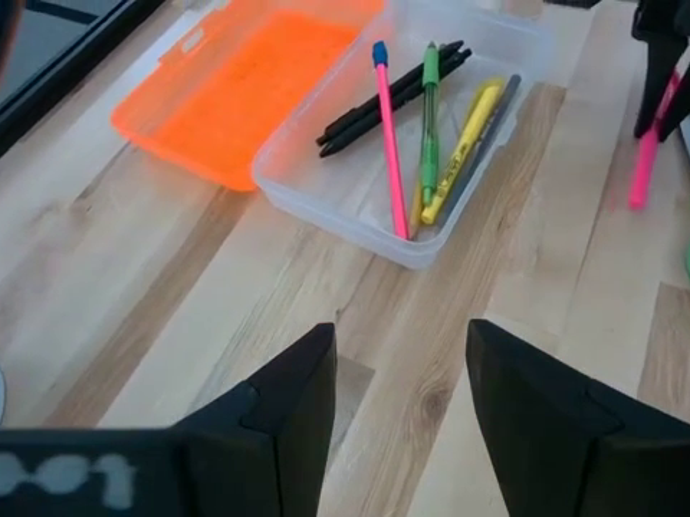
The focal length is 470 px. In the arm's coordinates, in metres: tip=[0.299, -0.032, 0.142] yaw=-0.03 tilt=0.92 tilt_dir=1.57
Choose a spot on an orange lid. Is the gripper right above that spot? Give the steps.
Orange lid: at (247, 86)
Where the gripper would land: (399, 460)
Offset right in the picture ≈ -0.113 m
Offset up in the picture ≈ 0.289 m
Picture right, in the arm's axes = (cos(yaw), sin(yaw)) = (cos(-0.03), sin(-0.03)) = (1.000, -0.030)
Picture up, in the arm's axes = (-sin(yaw), cos(yaw)) = (0.030, 1.000)
Move = offset right · picture right + offset up · picture up = -0.113 · (1.000, -0.030) + 0.289 · (0.030, 1.000) = (-0.104, 0.292) m
Target = tip + move = (0.299, -0.032) + (-0.104, 0.292) = (0.195, 0.260) m
Length of the move = √((-0.104)² + 0.292²) = 0.310 m
Lined up (within 0.02 m)? 0.310 ≥ 0.02, so no
